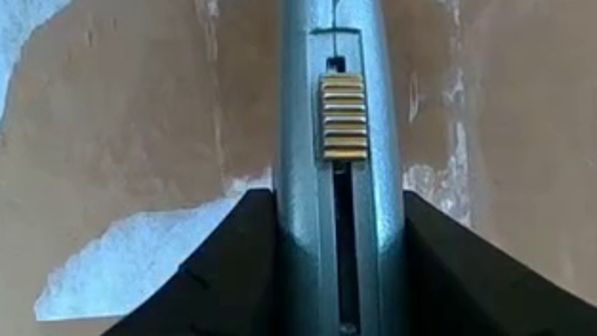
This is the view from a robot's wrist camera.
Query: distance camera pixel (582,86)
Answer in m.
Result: approximately 0.126m
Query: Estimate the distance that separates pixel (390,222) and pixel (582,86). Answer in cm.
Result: approximately 6.4cm
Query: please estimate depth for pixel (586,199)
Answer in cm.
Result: approximately 13.3cm
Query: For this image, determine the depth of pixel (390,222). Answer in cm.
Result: approximately 8.7cm
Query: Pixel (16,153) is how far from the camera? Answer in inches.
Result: approximately 5.4in
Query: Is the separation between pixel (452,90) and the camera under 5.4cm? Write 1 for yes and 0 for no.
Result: 0
